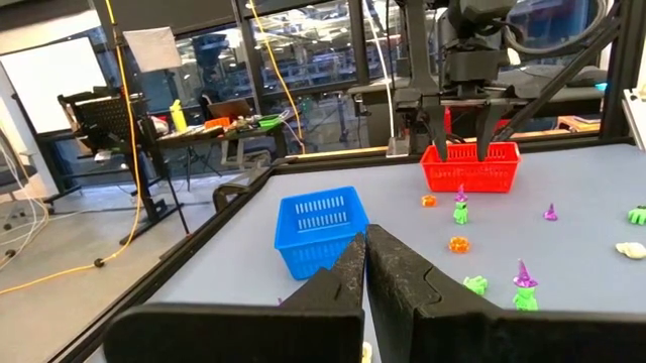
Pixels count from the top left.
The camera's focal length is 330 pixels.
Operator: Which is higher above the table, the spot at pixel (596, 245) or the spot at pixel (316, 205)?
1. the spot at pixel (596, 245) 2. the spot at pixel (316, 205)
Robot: 2. the spot at pixel (316, 205)
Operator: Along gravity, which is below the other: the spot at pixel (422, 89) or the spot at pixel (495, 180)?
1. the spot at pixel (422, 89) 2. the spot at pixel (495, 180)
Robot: 2. the spot at pixel (495, 180)
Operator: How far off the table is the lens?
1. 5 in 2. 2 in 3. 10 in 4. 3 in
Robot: 3. 10 in
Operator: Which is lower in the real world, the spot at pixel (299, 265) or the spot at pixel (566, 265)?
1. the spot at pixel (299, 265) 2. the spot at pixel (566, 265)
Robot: 2. the spot at pixel (566, 265)
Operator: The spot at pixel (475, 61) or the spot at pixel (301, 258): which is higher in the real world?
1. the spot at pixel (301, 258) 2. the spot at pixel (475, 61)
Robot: 2. the spot at pixel (475, 61)
